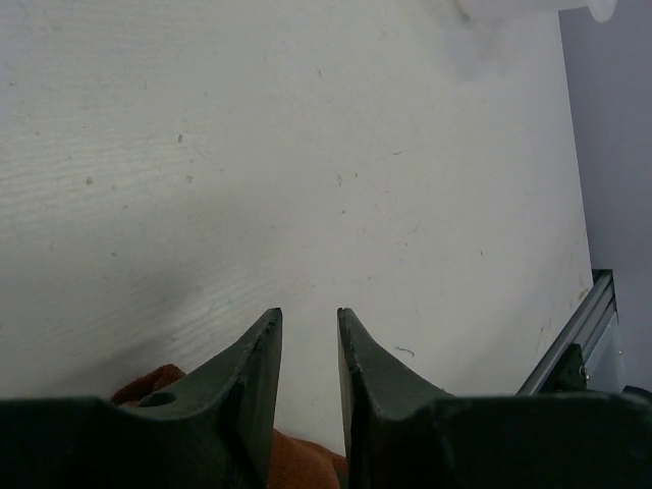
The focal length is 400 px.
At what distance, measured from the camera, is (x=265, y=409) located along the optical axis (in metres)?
0.104

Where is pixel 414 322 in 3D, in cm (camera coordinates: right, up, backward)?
(6.1, -5.6, -29.8)

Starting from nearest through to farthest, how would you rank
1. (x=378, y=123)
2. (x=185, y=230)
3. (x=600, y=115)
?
(x=185, y=230) < (x=378, y=123) < (x=600, y=115)

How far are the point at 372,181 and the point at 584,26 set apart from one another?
49.1 centimetres

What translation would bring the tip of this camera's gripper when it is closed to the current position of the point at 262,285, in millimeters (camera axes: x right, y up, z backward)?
(-29, 4, -63)

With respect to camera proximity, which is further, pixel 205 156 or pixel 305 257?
pixel 305 257

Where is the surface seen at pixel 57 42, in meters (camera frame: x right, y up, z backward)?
(-0.107, 0.080, -0.152)

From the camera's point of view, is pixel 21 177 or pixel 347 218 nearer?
pixel 21 177

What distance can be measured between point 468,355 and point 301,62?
27.3 cm

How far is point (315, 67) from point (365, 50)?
0.166 ft

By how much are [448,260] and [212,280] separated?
0.681 feet

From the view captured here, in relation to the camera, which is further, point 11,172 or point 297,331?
point 297,331

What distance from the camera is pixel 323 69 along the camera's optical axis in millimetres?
242

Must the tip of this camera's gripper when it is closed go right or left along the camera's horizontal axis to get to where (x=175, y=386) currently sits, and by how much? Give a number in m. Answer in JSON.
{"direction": "left", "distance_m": 0.023}

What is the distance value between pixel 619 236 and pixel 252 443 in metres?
0.697

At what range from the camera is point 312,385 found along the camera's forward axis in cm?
23.3

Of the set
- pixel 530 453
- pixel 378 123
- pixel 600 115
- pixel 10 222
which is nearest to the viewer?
pixel 530 453

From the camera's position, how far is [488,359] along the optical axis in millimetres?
375

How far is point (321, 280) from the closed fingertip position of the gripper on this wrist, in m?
0.090

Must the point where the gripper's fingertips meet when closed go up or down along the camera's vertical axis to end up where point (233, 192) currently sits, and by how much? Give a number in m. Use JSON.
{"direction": "up", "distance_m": 0.053}

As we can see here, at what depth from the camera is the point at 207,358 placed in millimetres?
191

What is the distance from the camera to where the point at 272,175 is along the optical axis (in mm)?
216

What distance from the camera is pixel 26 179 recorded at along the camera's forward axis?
145mm

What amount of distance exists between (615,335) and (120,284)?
751 millimetres

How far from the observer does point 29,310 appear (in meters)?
0.145

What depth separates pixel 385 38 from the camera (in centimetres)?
28.1

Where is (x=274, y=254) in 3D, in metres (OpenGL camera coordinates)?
(-0.032, -0.003, -0.217)
